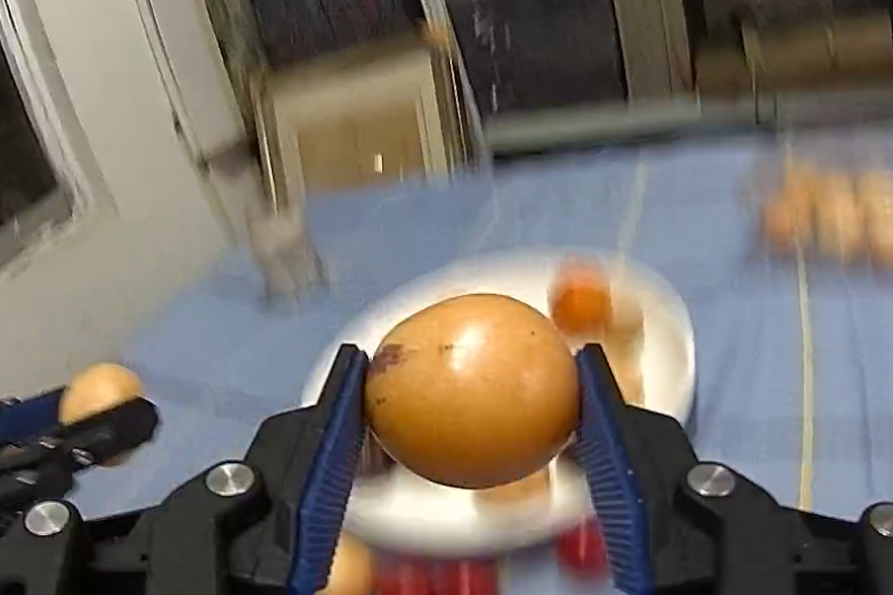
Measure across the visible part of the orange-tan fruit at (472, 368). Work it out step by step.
True size: about 3.7 cm
Edges: (472, 294), (472, 489)
Apparent size = 489 - 294 = 195 px
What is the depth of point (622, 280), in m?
0.438
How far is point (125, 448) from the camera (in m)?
0.189
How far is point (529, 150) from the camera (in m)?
1.593
